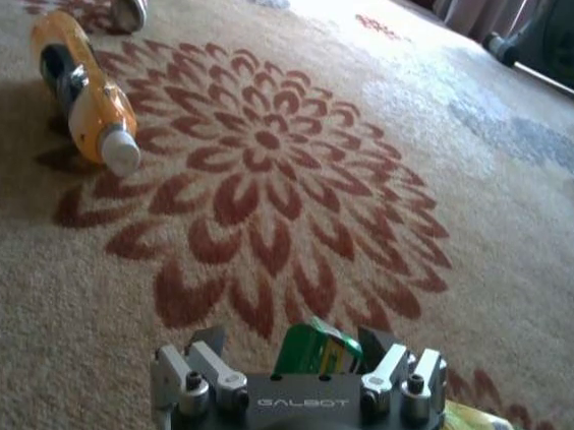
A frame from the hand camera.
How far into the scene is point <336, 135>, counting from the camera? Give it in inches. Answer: About 23.0 inches.
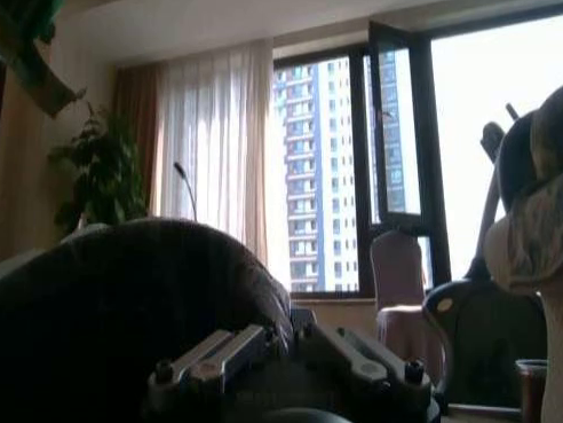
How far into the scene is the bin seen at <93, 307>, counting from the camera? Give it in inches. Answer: About 8.7 inches.
